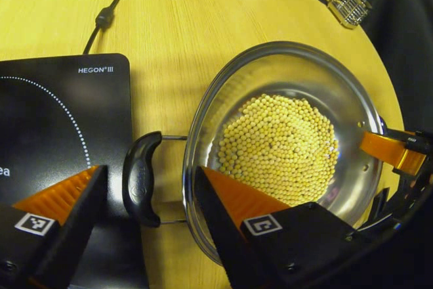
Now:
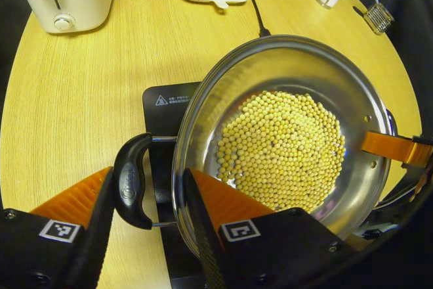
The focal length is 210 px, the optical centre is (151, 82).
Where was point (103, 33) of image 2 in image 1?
out of view
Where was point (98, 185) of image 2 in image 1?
on the gripper
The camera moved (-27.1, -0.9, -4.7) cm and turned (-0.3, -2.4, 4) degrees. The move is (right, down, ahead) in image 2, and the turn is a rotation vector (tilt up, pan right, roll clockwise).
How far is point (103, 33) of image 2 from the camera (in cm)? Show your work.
In image 1: out of view, so can't triangulate
Estimated depth ≈ 34.5 cm
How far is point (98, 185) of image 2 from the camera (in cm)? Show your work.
In image 1: it moves with the camera, so can't triangulate
Estimated depth ≈ 11.5 cm
